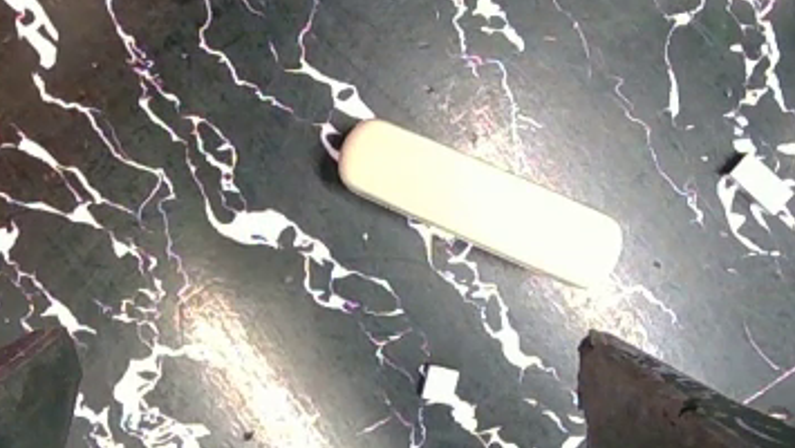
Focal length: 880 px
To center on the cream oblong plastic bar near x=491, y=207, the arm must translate right.
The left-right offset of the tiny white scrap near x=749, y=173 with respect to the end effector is 7 inches right.
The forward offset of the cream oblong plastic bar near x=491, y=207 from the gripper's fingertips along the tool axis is 5 inches.
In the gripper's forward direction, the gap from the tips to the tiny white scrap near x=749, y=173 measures 7 inches.
